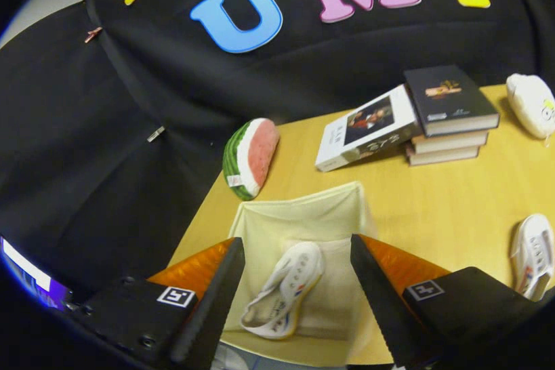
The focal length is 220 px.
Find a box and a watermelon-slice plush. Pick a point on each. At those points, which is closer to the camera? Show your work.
Box: pixel (319, 217), depth ≈ 32.6 cm
Watermelon-slice plush: pixel (250, 148), depth ≈ 57.8 cm
Depths: 32.6 < 57.8
Answer: box
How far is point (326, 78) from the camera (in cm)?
71.0
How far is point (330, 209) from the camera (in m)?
0.310
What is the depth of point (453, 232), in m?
0.296
